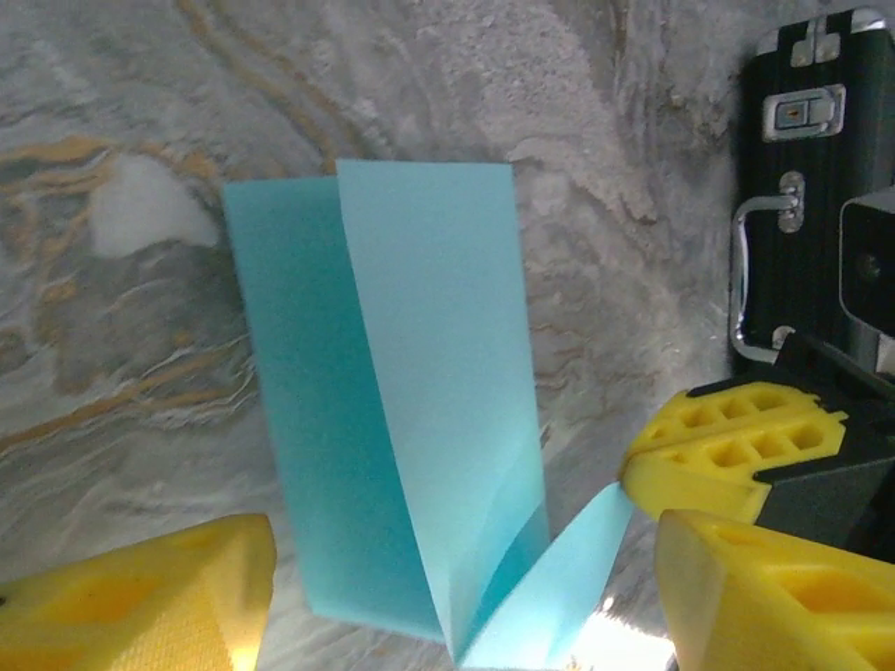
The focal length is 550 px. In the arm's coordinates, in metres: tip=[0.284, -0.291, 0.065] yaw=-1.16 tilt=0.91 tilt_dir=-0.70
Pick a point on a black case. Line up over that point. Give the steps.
Black case: at (841, 69)
Going straight down, the gripper lands at: (324, 487)
Offset right in the picture ≈ 0.305 m
Offset up in the picture ≈ 0.163 m
Picture right, in the arm's axes = (cos(yaw), sin(yaw)) = (cos(-1.16), sin(-1.16)) = (0.399, -0.917)
Picture up, in the arm's axes = (-sin(yaw), cos(yaw)) = (0.917, 0.399)
Move = offset right · picture right + offset up · picture up = 0.305 · (0.399, -0.917) + 0.163 · (0.917, 0.399) = (0.271, -0.215) m
Goal = tip + move = (0.284, -0.291) + (0.271, -0.215) = (0.555, -0.506) m
Distance to move = √(0.271² + (-0.215)²) = 0.346 m
Lined up before the move (within 0.02 m)? 0.346 ≥ 0.02, so no
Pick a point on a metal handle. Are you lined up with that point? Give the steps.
Metal handle: at (781, 203)
Going straight down, the gripper lands at: (324, 487)
Offset right in the picture ≈ 0.308 m
Offset up in the picture ≈ 0.094 m
Picture right, in the arm's axes = (cos(yaw), sin(yaw)) = (cos(-1.16), sin(-1.16)) = (0.399, -0.917)
Picture up, in the arm's axes = (-sin(yaw), cos(yaw)) = (0.917, 0.399)
Move = offset right · picture right + offset up · picture up = 0.308 · (0.399, -0.917) + 0.094 · (0.917, 0.399) = (0.209, -0.245) m
Goal = tip + move = (0.284, -0.291) + (0.209, -0.245) = (0.493, -0.536) m
Distance to move = √(0.209² + (-0.245)²) = 0.322 m
Lined up (within 0.02 m)? 0.322 ≥ 0.02, so no
